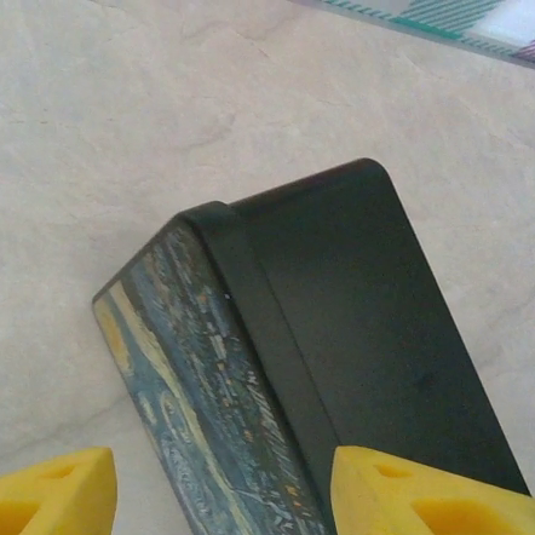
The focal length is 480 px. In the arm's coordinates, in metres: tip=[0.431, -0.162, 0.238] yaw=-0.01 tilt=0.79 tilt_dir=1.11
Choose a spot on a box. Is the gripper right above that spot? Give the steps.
Box: at (373, 315)
Going straight down, the gripper lands at: (78, 428)
Offset right in the picture ≈ 0.073 m
Offset up in the picture ≈ 0.043 m
Picture right, in the arm's axes = (cos(yaw), sin(yaw)) = (cos(-0.01), sin(-0.01)) = (1.000, -0.010)
Picture up, in the arm's axes = (-sin(yaw), cos(yaw)) = (0.010, 1.000)
Move = offset right × picture right + offset up × picture up = 0.073 × (1.000, -0.010) + 0.043 × (0.010, 1.000) = (0.073, 0.042) m
Goal = tip + move = (0.431, -0.162) + (0.073, 0.042) = (0.504, -0.120) m
Distance to move = √(0.073² + 0.042²) = 0.084 m
Lined up (within 0.02 m)? 0.084 ≥ 0.02, so no
